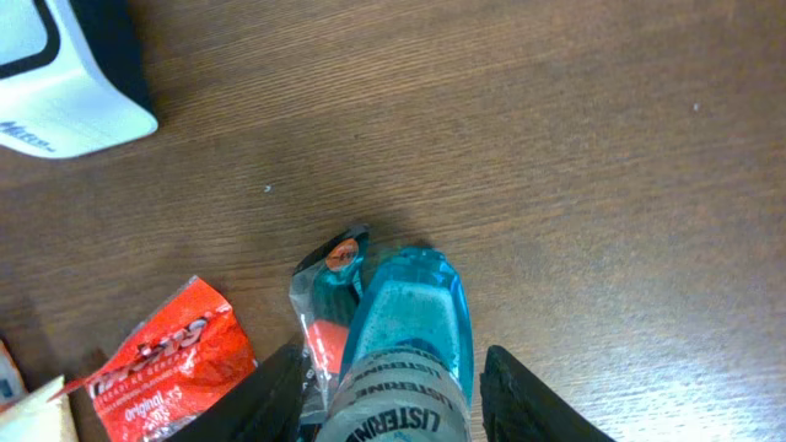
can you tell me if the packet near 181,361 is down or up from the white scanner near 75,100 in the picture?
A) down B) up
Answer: A
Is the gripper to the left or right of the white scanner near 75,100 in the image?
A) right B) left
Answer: A
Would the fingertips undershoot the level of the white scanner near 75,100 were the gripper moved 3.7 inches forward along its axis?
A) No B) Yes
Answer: B
